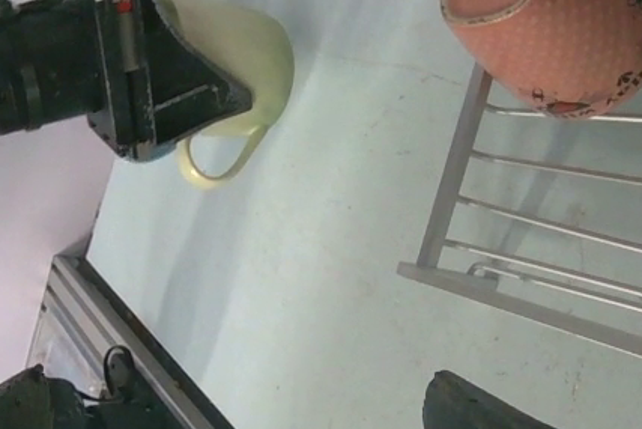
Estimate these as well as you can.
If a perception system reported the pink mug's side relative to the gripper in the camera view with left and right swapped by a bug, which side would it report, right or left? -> Left.
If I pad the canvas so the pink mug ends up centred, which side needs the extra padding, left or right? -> Right.
